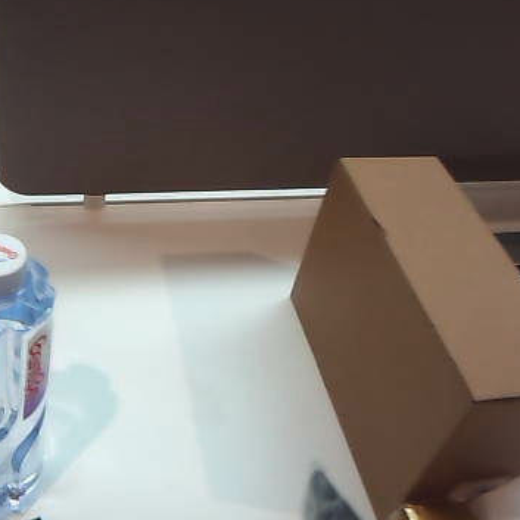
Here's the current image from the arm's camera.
If the camera had to face the brown cardboard box @ 455,380 squarely, which way would it rotate, left or right?
A: left
B: right
B
Which of the image's two halves, right or left, should you print if you want the brown cardboard box @ 455,380 in the print?
A: right
B: left
A
